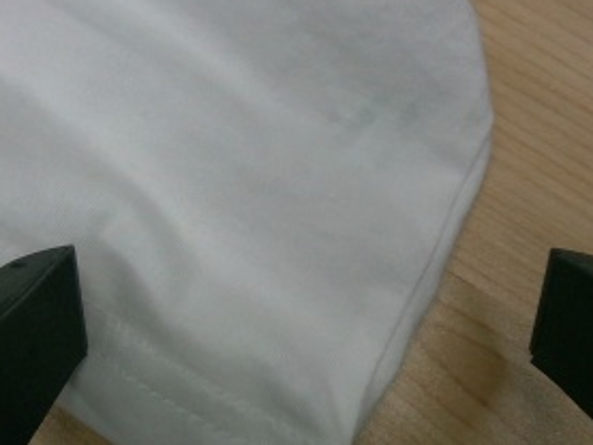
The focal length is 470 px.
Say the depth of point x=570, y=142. roughly 5.1 inches
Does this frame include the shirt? yes
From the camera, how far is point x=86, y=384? roughly 3.3 inches
